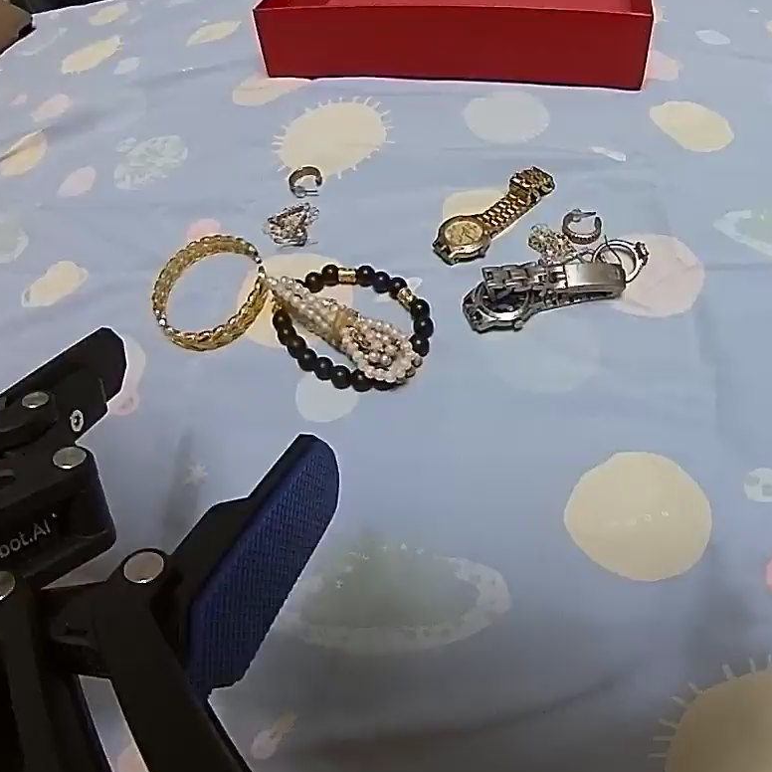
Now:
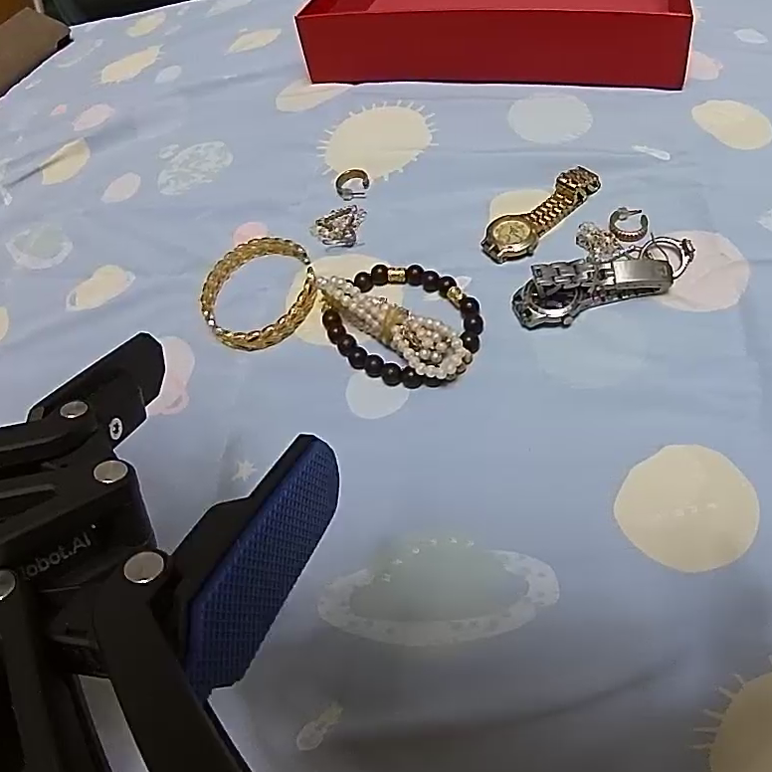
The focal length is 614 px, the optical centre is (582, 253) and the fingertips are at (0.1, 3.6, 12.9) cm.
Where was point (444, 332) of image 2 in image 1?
[393, 335]
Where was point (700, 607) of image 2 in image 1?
[655, 615]
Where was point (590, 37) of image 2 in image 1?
[550, 36]
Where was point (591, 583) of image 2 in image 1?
[543, 591]
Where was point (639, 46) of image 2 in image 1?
[598, 45]
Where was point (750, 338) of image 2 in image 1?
[705, 344]
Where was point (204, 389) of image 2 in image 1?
[155, 390]
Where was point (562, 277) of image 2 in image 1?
[513, 280]
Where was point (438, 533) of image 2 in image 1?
[387, 539]
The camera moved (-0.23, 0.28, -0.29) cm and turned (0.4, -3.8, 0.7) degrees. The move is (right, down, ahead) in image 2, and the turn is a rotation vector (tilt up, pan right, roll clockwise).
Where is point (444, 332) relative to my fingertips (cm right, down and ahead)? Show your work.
Match in image 1: (393, 335)
Lens distortion: small
Corrected for the turn = (393, 335) rotated by (-0.4, 3.8, -0.7) degrees = (438, 340)
Parallax in y = 340 - 332 = 8 px, too small to triangulate
Depth by eye ≈ 22.2 cm
Right of the camera = (x - centre x) · depth / focal length = (444 - 582) · 22.2 / 614 = -5.0 cm
Down from the camera = (y - centre y) · depth / focal length = (332 - 253) · 22.2 / 614 = 2.9 cm
Offset = (right, down, depth) - fingertips = (-5.0, 2.9, 22.2) - (0.1, 3.6, 12.9) = (-5.1, -0.7, 9.3) cm
Would closing now pinch that exact spot? no
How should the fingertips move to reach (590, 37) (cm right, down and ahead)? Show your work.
Match in image 1: (550, 36)
Lens distortion: small
Corrected for the turn = (550, 36) rotated by (-0.4, 3.8, -0.7) degrees = (588, 41)
Parallax in y = 41 - 37 = 4 px, too small to triangulate
Depth by eye ≈ 33.1 cm
Right of the camera ≈ 0.5 cm
Down from the camera ≈ -12.2 cm
Offset = (right, down, depth) - fingertips = (0.5, -12.2, 33.1) - (0.1, 3.6, 12.9) = (0.4, -15.8, 20.2) cm
Would closing now pinch that exact spot? no
